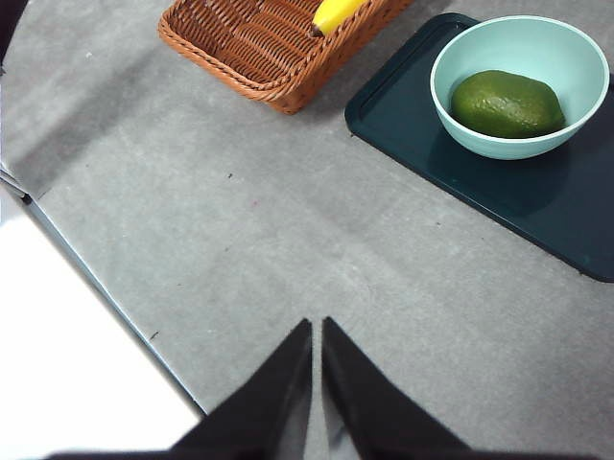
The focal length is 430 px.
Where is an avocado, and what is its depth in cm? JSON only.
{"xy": [507, 104], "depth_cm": 31.5}
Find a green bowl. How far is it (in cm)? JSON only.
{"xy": [460, 50], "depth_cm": 35.0}
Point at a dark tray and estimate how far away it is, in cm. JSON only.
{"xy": [537, 205], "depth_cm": 32.9}
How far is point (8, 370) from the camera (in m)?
0.382
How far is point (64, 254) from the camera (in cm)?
42.7
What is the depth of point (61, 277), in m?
0.412
